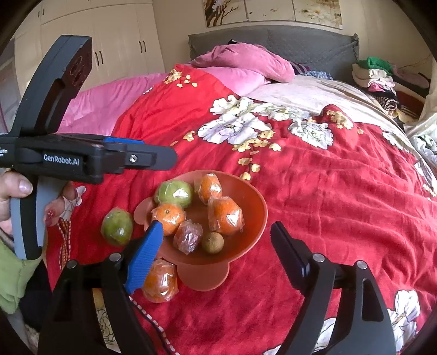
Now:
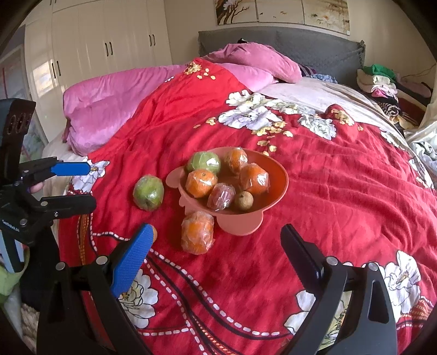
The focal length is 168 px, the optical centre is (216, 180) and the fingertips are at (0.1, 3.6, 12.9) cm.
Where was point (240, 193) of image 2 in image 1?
[208, 234]
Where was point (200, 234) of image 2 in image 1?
[157, 286]
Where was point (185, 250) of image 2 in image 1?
[146, 298]
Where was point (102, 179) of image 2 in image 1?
[78, 208]
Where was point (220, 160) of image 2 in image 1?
[191, 188]
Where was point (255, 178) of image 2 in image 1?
[223, 218]
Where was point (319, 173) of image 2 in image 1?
[310, 198]
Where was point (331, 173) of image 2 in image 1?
[325, 197]
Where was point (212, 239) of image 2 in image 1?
[173, 290]
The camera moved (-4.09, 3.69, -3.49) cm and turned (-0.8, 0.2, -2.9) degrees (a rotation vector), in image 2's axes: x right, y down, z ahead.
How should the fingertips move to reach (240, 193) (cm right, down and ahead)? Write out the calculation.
Same point in image 1: (208, 234)
Lens distortion: small
Without the rotation = (208, 234) rotated by (0.8, -0.2, 2.9) degrees = (205, 231)
Parallax in y = 231 - 193 = 38 px
Pixels from centre = 231 - 180 = 51 px
Depth = (focal length * move down - pixels from centre * move ahead) / parallax = (168 * 3.69 - 51 * (-3.49)) / 38 = (619.92 - (-177.99)) / 38 = 797.91 / 38 = 21.0 cm
Right of the camera = (x - centre x) * depth / focal length = (240 - 216) * 21.0 / 168 = 3.0 cm
Down from the camera = (y - centre y) * depth / focal length = (193 - 180) * 21.0 / 168 = 1.6 cm
Offset = (right, down, depth) - fingertips = (3.0, 1.6, 21.0) - (0.1, 3.6, 12.9) = (2.9, -2.0, 8.1) cm
Between the fingers? no
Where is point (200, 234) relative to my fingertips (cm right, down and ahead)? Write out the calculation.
Same point in image 1: (157, 286)
Lens distortion: too large to triangulate
Depth ≈ 15.3 cm
Right of the camera ≈ -1.5 cm
Down from the camera ≈ 5.1 cm
Offset = (right, down, depth) - fingertips = (-1.5, 5.1, 15.3) - (0.1, 3.6, 12.9) = (-1.6, 1.5, 2.4) cm
Between the fingers? no
